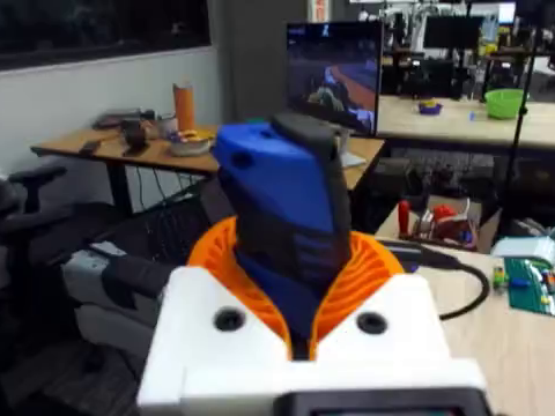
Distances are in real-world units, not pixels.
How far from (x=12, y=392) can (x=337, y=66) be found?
5.623 feet

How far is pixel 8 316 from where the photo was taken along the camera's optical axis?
198.3 centimetres

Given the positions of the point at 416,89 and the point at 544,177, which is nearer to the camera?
the point at 544,177

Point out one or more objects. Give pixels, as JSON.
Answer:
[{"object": "barrel", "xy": [288, 220]}]

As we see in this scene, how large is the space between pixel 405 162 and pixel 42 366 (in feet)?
7.42

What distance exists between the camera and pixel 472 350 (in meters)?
0.59

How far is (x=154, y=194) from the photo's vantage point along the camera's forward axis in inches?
117.01

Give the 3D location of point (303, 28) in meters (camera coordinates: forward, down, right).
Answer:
(1.659, -0.711, 0.103)

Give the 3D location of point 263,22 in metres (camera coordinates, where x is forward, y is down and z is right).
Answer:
(3.086, -1.363, -0.105)

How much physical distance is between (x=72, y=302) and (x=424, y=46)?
4630 mm

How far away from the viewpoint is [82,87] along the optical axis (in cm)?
236.8

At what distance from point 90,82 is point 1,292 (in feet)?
3.96

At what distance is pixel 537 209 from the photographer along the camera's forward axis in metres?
2.06

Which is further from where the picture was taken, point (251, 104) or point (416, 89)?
point (251, 104)

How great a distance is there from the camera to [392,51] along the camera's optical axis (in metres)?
3.62

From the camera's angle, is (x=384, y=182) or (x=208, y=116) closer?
(x=384, y=182)

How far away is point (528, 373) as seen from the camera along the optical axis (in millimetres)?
548

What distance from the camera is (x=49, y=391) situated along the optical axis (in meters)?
1.62
